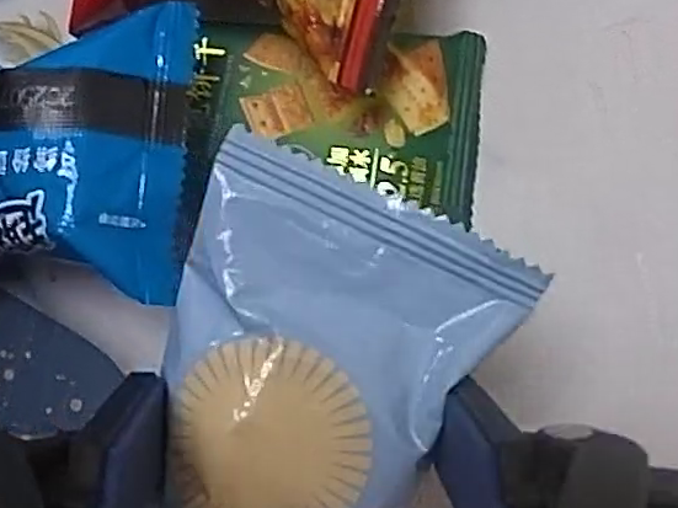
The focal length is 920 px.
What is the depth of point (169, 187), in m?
0.200
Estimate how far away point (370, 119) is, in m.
0.213
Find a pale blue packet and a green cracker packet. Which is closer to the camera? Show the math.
Pale blue packet: pixel (331, 316), depth ≈ 14.0 cm
Green cracker packet: pixel (406, 138), depth ≈ 21.2 cm
Depths: 14.0 < 21.2
Closer: pale blue packet
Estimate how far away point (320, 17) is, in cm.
19.1
